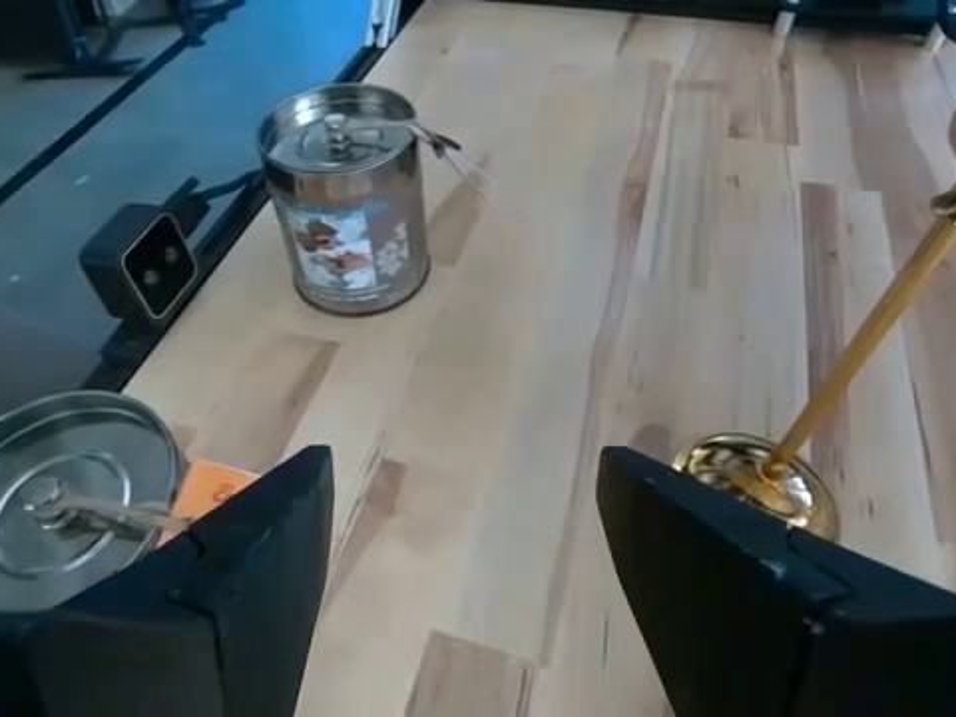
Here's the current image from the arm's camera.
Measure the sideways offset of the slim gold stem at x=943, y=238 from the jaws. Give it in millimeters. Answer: right: 114 millimeters
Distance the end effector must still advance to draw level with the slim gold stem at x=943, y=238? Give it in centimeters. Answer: 5.6 centimeters
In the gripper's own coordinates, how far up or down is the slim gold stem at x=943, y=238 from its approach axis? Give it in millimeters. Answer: up: 29 millimeters
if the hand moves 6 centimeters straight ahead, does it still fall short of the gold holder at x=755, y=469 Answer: yes
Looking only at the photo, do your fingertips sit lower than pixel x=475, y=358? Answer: yes
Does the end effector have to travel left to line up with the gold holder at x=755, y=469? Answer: no
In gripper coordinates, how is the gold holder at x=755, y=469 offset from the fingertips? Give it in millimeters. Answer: right: 127 millimeters / down: 78 millimeters / forward: 133 millimeters
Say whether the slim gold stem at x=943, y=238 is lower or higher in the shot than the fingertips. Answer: higher
